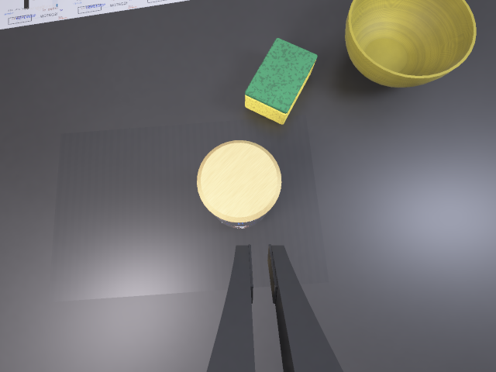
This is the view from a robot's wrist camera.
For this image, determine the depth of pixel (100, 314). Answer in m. Around 0.302 m.
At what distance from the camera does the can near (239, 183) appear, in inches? Somewhere near 8.9 in.
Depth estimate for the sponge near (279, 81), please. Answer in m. It's 0.328 m away.
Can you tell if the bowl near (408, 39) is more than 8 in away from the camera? Yes
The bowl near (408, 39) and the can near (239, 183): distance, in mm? Around 346 mm.
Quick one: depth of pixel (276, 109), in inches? Looks like 12.8 in.
